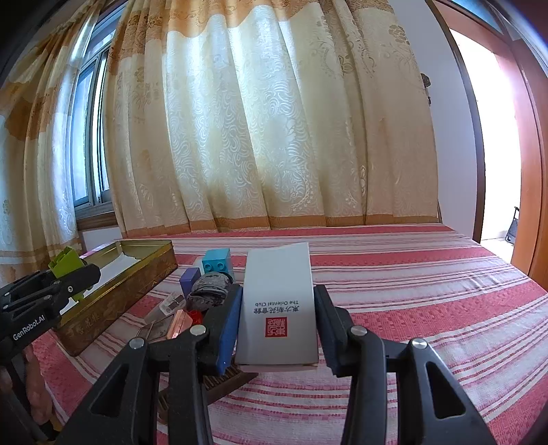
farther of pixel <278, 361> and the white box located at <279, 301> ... white box located at <279, 301>
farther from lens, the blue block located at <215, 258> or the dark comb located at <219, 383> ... blue block
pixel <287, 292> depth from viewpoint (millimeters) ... 110
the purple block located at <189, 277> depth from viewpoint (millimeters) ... 257
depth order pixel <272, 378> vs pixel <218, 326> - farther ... pixel <272, 378>
